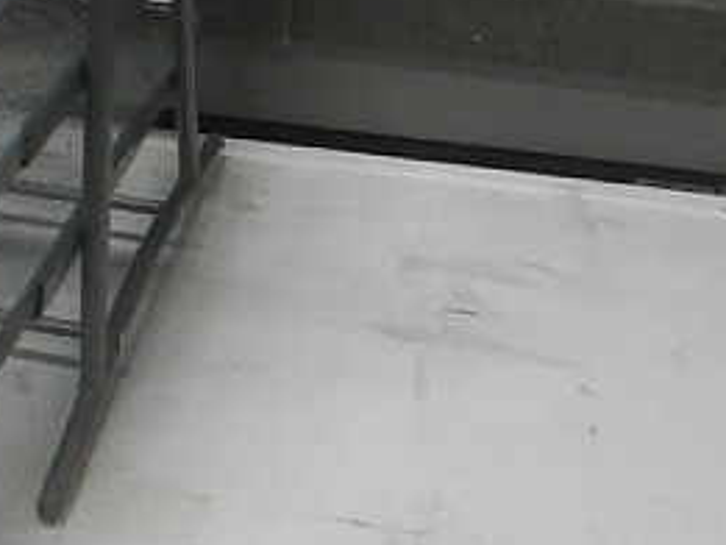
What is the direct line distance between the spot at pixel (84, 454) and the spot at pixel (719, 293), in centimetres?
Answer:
29.6 centimetres.
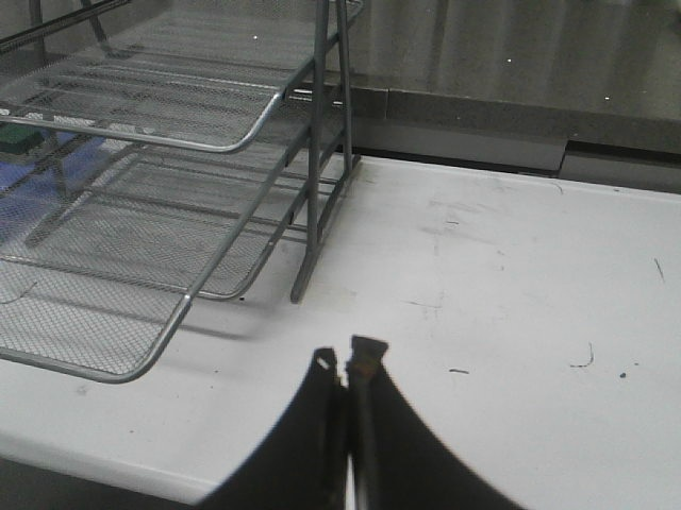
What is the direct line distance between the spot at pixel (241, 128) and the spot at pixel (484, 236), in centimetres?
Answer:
29.9 centimetres.
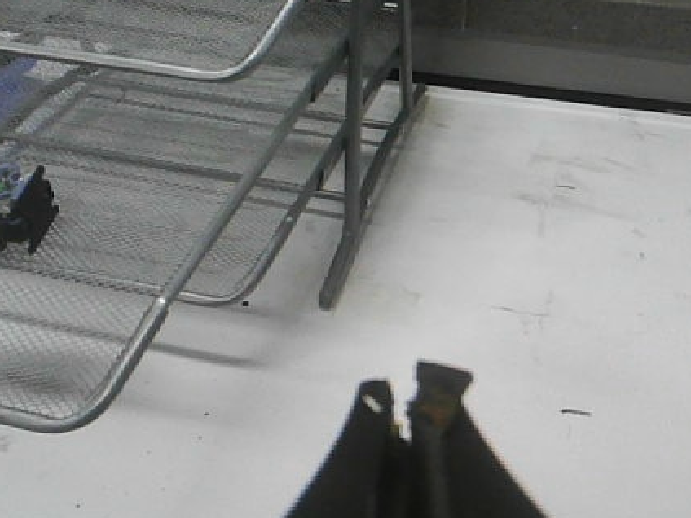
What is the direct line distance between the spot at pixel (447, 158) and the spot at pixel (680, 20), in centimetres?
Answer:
20.8 centimetres.
